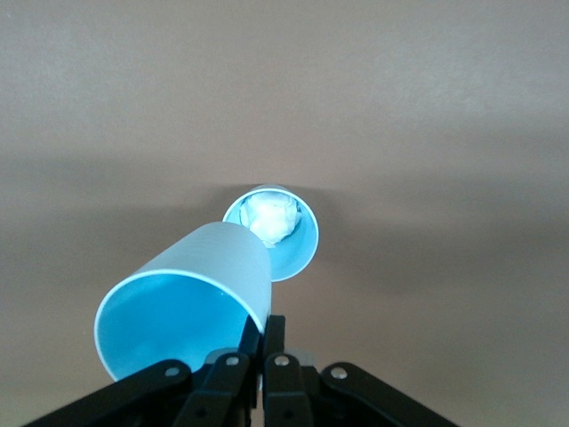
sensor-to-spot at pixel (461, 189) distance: 34.7 cm
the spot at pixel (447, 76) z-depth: 31.8 cm
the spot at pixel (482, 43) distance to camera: 31.2 cm
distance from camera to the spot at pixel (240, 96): 31.6 cm
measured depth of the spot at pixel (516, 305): 38.4 cm
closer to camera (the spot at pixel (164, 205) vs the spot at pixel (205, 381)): the spot at pixel (205, 381)
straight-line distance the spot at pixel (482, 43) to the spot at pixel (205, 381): 35.7 cm
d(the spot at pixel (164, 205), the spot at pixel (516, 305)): 39.8 cm
